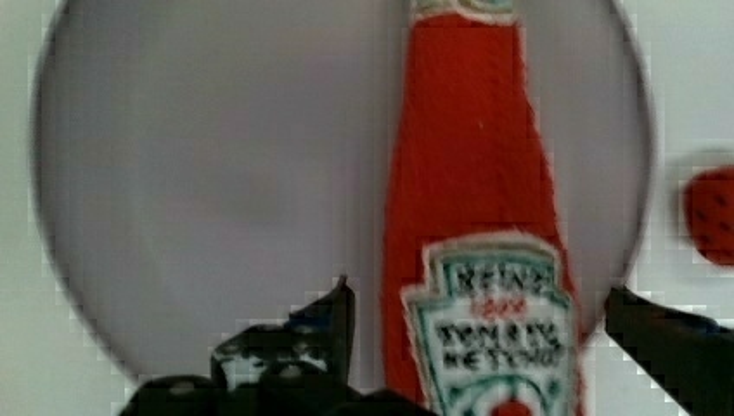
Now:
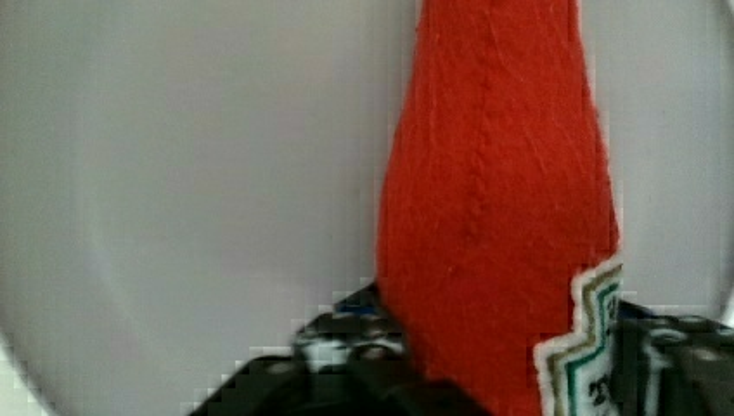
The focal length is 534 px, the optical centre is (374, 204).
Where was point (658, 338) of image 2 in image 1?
on the gripper
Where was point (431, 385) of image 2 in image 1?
on the gripper
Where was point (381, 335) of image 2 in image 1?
on the gripper
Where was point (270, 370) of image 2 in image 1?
on the gripper
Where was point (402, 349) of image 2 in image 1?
on the gripper
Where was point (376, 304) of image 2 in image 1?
on the gripper
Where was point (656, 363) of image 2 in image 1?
on the gripper
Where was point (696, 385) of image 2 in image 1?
on the gripper
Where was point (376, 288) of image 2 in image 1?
on the gripper
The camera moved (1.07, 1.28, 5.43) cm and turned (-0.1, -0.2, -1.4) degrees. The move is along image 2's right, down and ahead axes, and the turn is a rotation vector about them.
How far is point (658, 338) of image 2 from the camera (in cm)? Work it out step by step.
In image 1: it moves with the camera, so can't triangulate
Estimated depth ≈ 12.2 cm
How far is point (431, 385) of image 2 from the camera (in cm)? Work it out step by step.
In image 1: it moves with the camera, so can't triangulate
Estimated depth ≈ 9.0 cm
